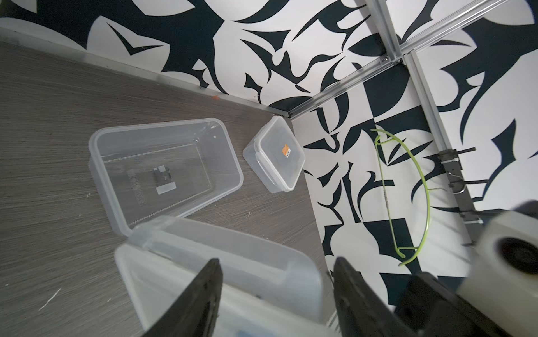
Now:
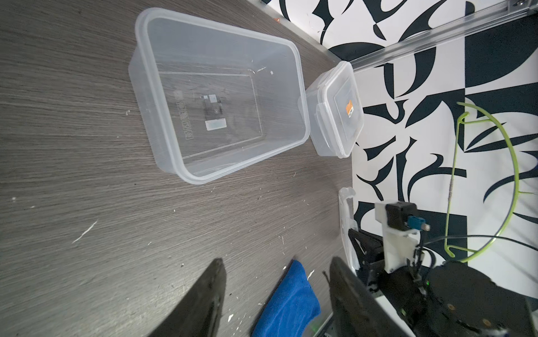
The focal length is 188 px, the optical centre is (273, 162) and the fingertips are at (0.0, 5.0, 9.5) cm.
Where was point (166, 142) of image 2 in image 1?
[113, 213]
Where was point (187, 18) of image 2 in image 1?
[127, 128]
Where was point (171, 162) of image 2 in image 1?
[118, 227]
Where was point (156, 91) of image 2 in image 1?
[104, 180]
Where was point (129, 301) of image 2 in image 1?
out of view
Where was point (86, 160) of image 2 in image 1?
[53, 239]
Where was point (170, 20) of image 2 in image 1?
[114, 132]
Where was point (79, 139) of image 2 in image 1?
[48, 223]
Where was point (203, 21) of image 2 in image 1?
[139, 126]
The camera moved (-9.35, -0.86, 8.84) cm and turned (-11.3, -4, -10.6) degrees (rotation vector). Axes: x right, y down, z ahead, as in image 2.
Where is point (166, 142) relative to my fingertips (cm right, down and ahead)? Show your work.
Same point in image 1: (113, 213)
Lens distortion: small
Without the rotation = (113, 213) rotated by (11.3, 4, 10.6) degrees = (134, 147)
Parallax in x = 134 - 166 = -32 px
Pixels from centre = 134 - 273 = -139 px
Depth = (focal length × move right - pixels from centre × move ahead) / parallax = (188 × (-9.35) - (-139) × 8.84) / (-32) = (-1757.8 - (-1228.76)) / (-32) = -529.04 / (-32) = 16.5 cm
Right of the camera = (x - centre x) × depth / focal length = (166 - 273) × 16.5 / 188 = -9.4 cm
Down from the camera = (y - centre y) × depth / focal length = (142 - 162) × 16.5 / 188 = -1.8 cm
From the fingertips = (right, down, depth) - fingertips = (-9.4, -1.8, 16.5) - (0.0, 5.0, 9.5) = (-9.4, -6.8, 7.0) cm
Would the fingertips close on that exact spot? no
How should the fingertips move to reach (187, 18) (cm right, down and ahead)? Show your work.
Same point in image 1: (127, 128)
Lens distortion: small, but non-square pixels can throw off triangulation
Estimated depth ≈ 17.2 cm
Right of the camera ≈ -8.0 cm
Down from the camera ≈ -12.3 cm
From the fingertips = (right, down, depth) - fingertips = (-8.0, -12.3, 17.2) - (0.0, 5.0, 9.5) = (-8.0, -17.3, 7.7) cm
Would the fingertips close on that exact spot? no
